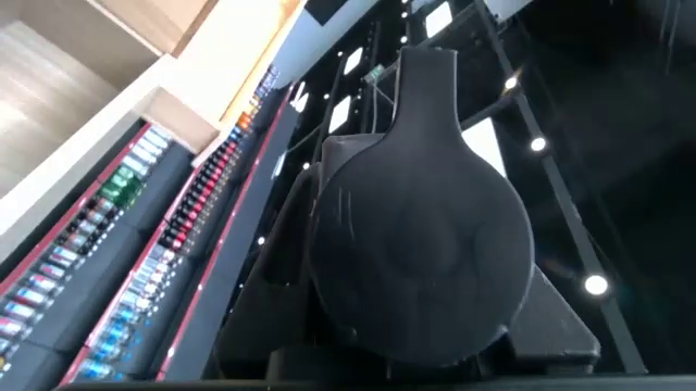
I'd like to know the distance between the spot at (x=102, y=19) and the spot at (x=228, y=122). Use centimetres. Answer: 30.0 centimetres or so.
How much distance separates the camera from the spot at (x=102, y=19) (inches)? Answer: I'd estimate 26.9 inches.
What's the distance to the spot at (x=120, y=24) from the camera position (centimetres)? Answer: Roughly 69.2 centimetres.
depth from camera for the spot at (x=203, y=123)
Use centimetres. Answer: 82.8 centimetres.
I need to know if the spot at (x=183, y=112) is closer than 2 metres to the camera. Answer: yes
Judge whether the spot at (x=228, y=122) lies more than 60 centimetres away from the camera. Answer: yes
